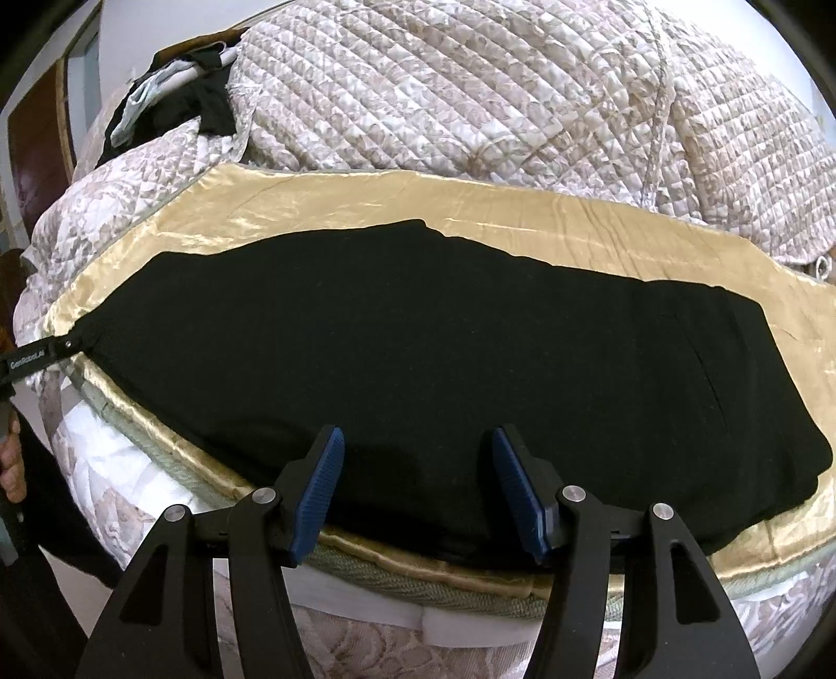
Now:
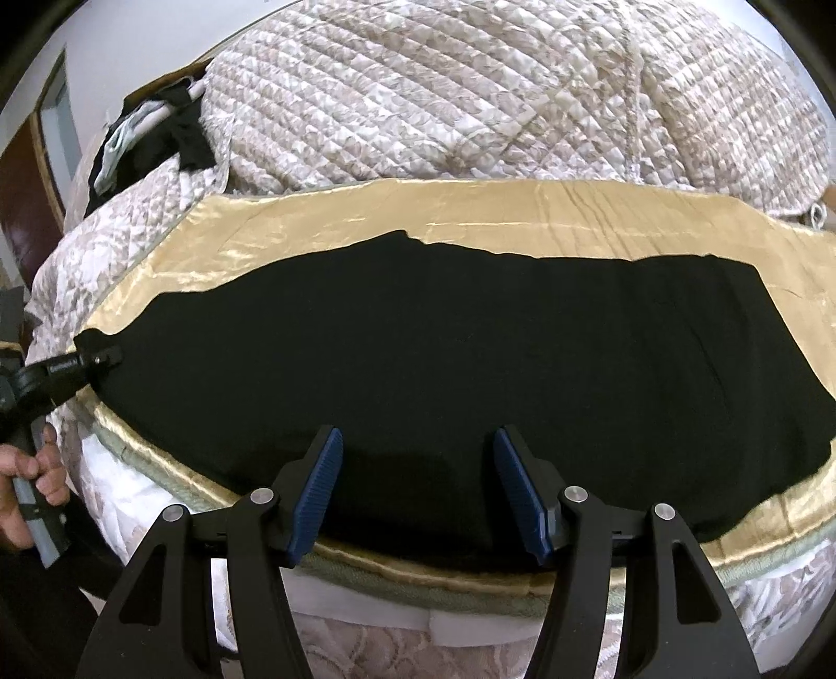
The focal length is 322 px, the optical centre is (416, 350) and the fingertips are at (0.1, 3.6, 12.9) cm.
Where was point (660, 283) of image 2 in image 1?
[670, 305]
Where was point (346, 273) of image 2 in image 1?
[359, 256]
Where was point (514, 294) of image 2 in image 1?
[530, 295]
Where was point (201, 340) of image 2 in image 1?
[200, 300]
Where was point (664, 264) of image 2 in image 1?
[674, 288]
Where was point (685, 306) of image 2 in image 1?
[692, 330]
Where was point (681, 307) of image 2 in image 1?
[688, 330]
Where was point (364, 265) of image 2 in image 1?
[379, 249]
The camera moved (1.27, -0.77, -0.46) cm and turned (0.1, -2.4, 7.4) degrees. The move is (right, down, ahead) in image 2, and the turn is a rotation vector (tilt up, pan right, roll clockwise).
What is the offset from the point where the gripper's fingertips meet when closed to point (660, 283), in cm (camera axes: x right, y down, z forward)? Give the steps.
Match in image 1: (670, 305)
Lens distortion: too large to triangulate
Depth ≈ 15.5 cm
Right of the camera ≈ 15.3 cm
Down from the camera ≈ -4.2 cm
Offset = (right, down, depth) - fingertips = (15.3, -4.2, 15.5) - (0.1, 3.6, 12.9) = (15.2, -7.8, 2.6) cm
Is that point where the fingertips would close? no
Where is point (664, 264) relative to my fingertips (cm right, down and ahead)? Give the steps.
Match in image 1: (674, 288)
Lens distortion: too large to triangulate
Depth ≈ 16.5 cm
Right of the camera ≈ 16.9 cm
Down from the camera ≈ -5.9 cm
Offset = (right, down, depth) - fingertips = (16.9, -5.9, 16.5) - (0.1, 3.6, 12.9) = (16.8, -9.5, 3.6) cm
Is that point where the fingertips would close? no
